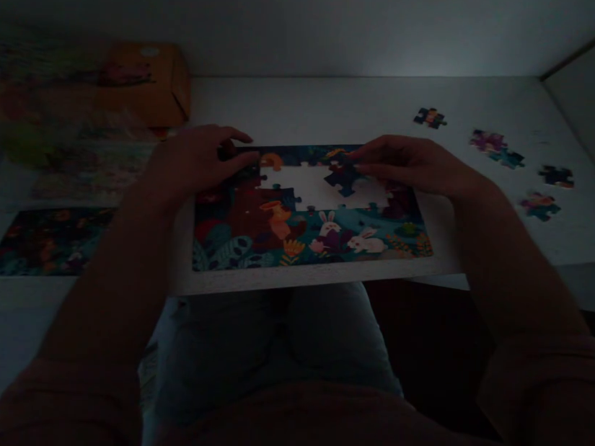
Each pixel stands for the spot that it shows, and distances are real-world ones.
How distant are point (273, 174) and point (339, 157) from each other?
106 mm

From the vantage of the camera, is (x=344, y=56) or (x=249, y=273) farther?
(x=344, y=56)

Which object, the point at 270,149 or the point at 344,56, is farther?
the point at 344,56

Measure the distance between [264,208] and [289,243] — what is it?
0.071 metres

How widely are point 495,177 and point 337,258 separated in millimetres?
303

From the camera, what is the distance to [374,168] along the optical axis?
0.906ft

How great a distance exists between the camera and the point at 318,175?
321 millimetres

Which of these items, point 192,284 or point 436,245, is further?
point 436,245

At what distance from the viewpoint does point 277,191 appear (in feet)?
1.013

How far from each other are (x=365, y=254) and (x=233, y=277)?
17.0 centimetres

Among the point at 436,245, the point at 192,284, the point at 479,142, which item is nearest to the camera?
the point at 192,284

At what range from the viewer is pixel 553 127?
378mm

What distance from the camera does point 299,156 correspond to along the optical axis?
32.7 cm

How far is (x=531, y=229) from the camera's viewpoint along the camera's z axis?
1.089 feet

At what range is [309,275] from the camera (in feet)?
0.944

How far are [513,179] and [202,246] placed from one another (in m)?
0.479

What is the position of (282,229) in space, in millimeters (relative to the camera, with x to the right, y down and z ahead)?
(-20, 11, 294)

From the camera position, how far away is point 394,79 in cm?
37.6

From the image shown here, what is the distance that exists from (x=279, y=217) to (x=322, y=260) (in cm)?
9.3

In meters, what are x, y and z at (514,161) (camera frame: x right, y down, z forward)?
(0.347, -0.131, 0.355)

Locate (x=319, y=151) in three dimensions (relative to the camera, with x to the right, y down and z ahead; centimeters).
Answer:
(3.3, -14.5, 33.0)

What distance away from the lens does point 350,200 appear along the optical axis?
0.312 m

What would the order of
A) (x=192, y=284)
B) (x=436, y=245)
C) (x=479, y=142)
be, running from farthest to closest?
(x=479, y=142) → (x=436, y=245) → (x=192, y=284)
